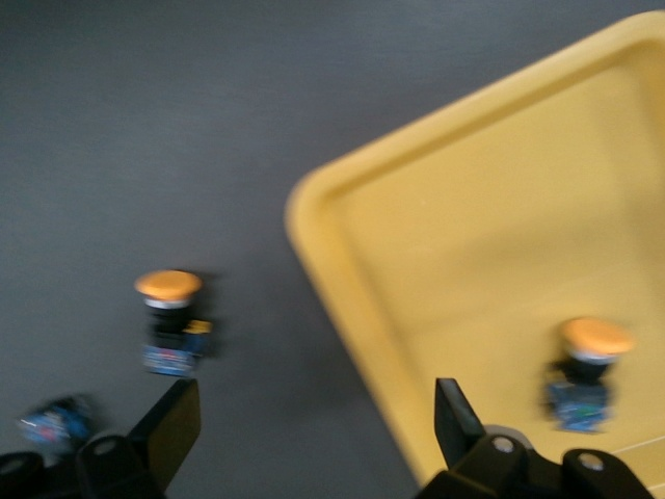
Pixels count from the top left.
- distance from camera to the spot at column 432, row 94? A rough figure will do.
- roughly 11 inches
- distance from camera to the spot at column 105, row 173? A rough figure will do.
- roughly 12 inches
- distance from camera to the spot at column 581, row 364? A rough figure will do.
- roughly 11 inches
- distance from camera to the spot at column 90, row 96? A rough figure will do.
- roughly 11 inches
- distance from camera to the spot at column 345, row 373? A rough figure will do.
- roughly 13 inches
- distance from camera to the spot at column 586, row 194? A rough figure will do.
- roughly 11 inches
